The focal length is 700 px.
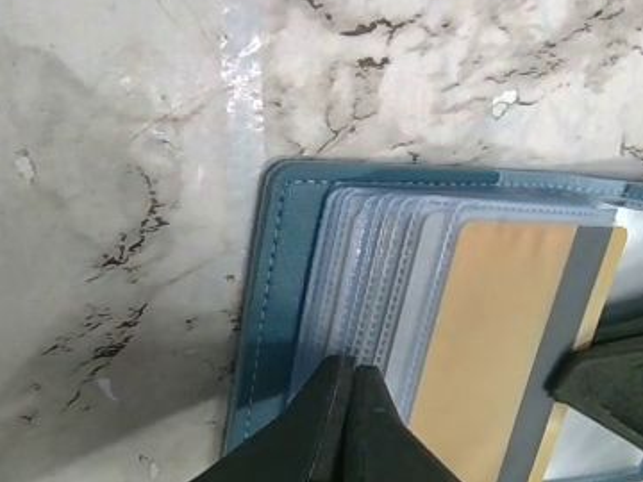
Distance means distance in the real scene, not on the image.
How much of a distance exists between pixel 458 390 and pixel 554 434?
3.9cm

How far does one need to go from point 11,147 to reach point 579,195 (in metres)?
0.129

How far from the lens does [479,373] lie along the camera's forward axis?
163 mm

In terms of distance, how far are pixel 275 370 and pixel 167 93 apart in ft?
0.208

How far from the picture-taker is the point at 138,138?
0.387ft

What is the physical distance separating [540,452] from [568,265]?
0.181ft

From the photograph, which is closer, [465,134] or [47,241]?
[47,241]

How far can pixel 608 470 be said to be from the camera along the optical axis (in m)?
0.224

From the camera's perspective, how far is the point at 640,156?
7.51 inches

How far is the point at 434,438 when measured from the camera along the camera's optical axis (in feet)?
0.538

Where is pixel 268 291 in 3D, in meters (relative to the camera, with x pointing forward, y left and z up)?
(0.142, 0.010, -0.010)

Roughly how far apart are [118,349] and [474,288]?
75mm

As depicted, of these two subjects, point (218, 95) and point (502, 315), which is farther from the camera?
point (502, 315)

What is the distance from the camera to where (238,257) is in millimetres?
137

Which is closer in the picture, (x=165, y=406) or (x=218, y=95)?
(x=218, y=95)

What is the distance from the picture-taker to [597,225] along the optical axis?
161 mm

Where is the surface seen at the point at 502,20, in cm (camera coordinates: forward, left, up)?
(14.6, -3.8, 4.5)

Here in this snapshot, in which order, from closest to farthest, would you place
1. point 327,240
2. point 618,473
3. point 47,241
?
point 47,241
point 327,240
point 618,473

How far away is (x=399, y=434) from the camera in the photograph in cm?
9.8

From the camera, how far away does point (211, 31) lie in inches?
4.60

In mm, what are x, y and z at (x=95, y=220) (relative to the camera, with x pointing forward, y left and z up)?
(120, 37, 3)

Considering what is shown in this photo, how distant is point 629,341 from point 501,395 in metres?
0.038

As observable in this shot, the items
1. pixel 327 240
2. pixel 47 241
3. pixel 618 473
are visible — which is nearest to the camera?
pixel 47 241
